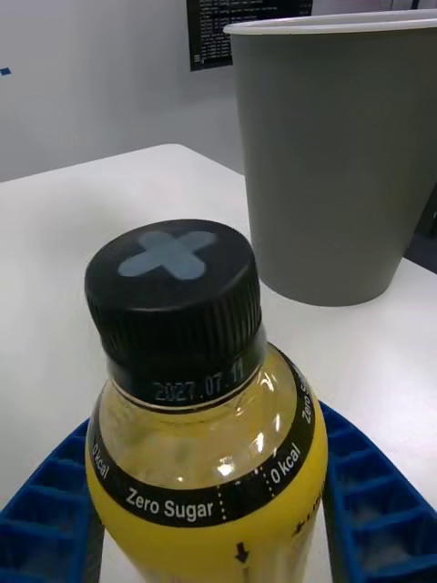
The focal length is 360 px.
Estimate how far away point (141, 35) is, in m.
1.40
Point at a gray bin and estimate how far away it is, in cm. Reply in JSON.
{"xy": [336, 164], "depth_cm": 26.0}
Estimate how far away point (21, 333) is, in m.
0.35
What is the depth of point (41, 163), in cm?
143.8
